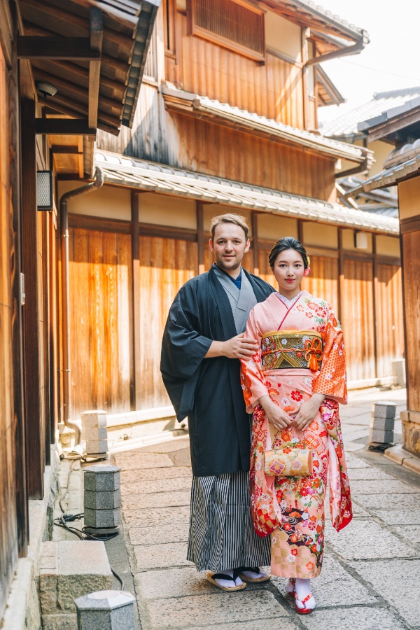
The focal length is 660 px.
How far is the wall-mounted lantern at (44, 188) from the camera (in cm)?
536.7
